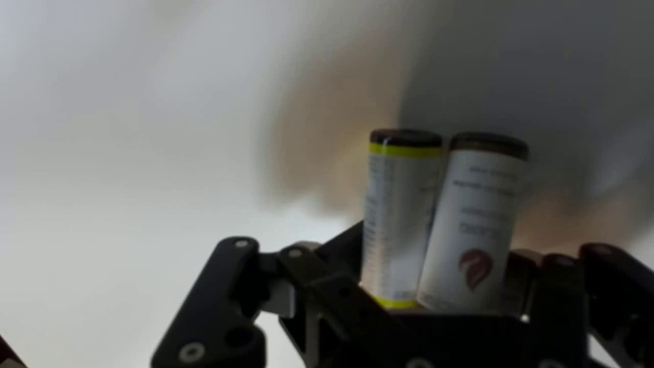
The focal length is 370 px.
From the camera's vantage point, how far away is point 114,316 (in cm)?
20.7

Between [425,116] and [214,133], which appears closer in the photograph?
[425,116]

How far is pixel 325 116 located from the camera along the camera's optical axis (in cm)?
13.9

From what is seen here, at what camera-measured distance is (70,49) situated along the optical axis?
0.497 feet

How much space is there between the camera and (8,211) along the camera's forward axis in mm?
194

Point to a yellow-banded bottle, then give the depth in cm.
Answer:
(400,220), 12.3 cm

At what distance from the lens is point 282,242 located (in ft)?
0.538

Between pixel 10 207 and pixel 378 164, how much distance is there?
0.636ft

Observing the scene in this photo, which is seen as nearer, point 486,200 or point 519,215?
point 486,200

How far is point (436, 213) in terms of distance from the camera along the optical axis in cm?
12.6

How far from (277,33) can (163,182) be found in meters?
0.083

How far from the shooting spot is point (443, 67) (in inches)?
4.88

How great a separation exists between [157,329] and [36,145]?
0.109 meters

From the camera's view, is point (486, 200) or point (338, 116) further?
point (338, 116)

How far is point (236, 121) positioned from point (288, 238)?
54 mm

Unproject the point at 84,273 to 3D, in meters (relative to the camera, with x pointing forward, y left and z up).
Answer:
(0.199, 0.130, -0.046)

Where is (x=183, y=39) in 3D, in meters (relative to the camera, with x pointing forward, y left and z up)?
(0.139, 0.054, 0.054)

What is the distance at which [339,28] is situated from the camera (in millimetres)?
126
